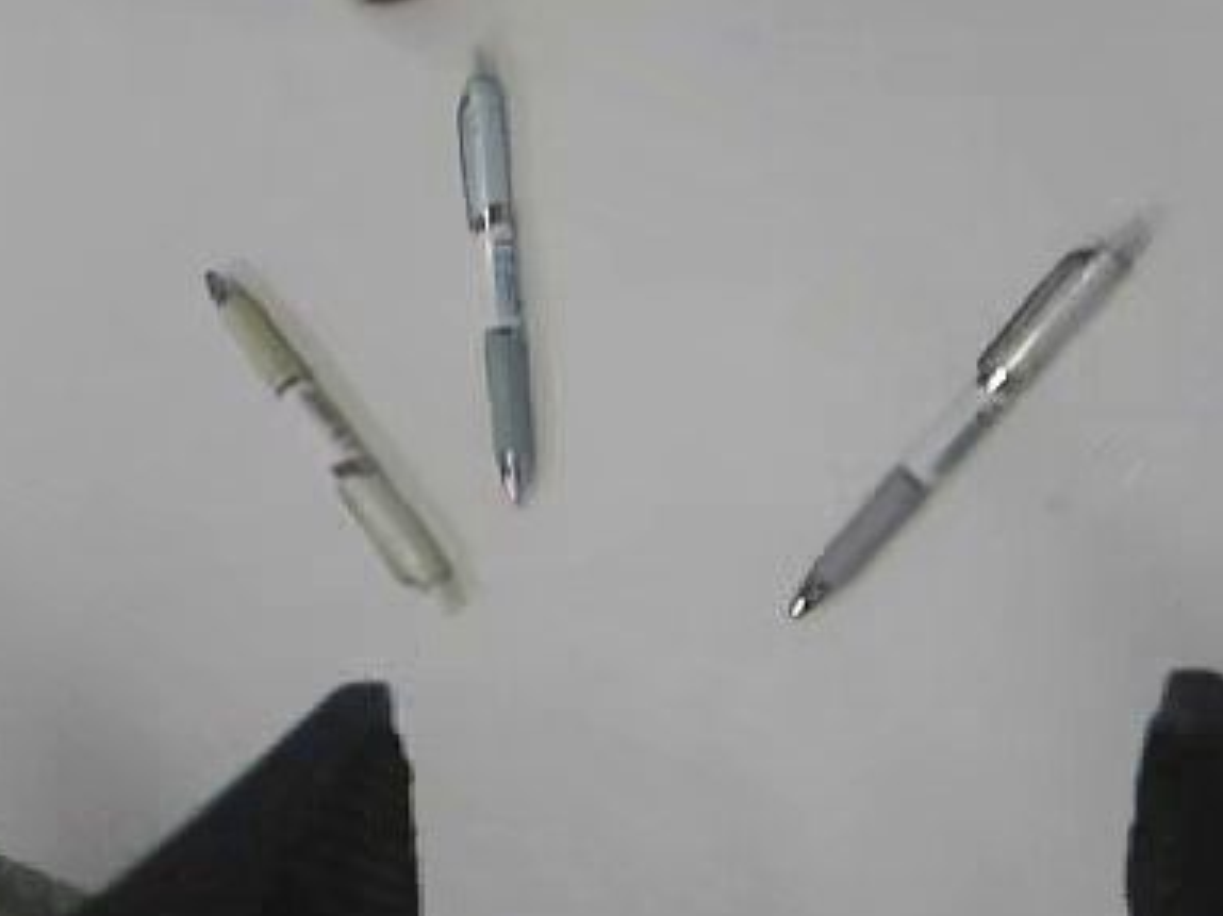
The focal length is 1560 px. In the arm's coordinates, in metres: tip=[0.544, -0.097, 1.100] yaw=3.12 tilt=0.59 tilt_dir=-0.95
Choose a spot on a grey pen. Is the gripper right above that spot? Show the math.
Grey pen: pixel (1087, 276)
Going straight down, the gripper lands at: (1179, 521)
Gap right in the picture ≈ -0.024 m
Gap up in the picture ≈ 0.067 m
Picture right, in the arm's axes = (cos(yaw), sin(yaw)) = (cos(3.12), sin(3.12)) = (-1.000, 0.022)
Picture up, in the arm's axes = (-sin(yaw), cos(yaw)) = (-0.022, -1.000)
Move = gap right × picture right + gap up × picture up = -0.024 × (-1.000, 0.022) + 0.067 × (-0.022, -1.000) = (0.023, -0.068) m
Target = tip + move = (0.544, -0.097) + (0.023, -0.068) = (0.567, -0.165) m
Distance to move = √(0.023² + (-0.068)²) = 0.072 m
Lined up (within 0.02 m)? 0.072 ≥ 0.02, so no
